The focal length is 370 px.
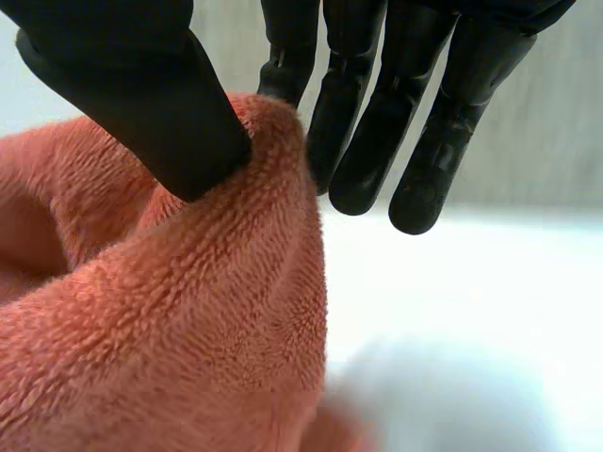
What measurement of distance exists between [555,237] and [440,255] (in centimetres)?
14.3

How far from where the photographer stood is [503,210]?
1.762ft

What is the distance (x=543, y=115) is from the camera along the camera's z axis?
51.1 centimetres

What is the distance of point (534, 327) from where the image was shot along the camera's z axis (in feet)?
1.035

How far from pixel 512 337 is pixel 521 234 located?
204mm

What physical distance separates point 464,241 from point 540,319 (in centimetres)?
16.0

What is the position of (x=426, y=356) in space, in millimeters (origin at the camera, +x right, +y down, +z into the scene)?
(105, 110, 304)

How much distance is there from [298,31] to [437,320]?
29.1 centimetres

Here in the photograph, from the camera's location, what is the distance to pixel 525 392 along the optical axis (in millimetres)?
262

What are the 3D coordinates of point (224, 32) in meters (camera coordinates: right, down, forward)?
(-0.147, -0.381, 0.737)

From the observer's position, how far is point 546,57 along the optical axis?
0.491m

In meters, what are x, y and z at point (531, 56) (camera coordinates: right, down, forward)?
(0.317, -0.226, 0.498)

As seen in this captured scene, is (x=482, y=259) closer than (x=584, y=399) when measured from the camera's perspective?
No

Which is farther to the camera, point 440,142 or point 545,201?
point 545,201

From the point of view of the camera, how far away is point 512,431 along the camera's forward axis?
0.237m

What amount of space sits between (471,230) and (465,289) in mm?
146

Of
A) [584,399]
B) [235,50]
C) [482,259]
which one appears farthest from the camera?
[235,50]

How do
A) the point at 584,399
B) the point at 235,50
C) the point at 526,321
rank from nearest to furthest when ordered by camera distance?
the point at 584,399 → the point at 526,321 → the point at 235,50

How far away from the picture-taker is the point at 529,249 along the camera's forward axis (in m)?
0.432

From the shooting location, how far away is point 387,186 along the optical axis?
25.77 inches

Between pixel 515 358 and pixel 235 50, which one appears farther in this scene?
pixel 235 50

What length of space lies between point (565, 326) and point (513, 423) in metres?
0.117

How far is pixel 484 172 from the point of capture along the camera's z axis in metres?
0.572
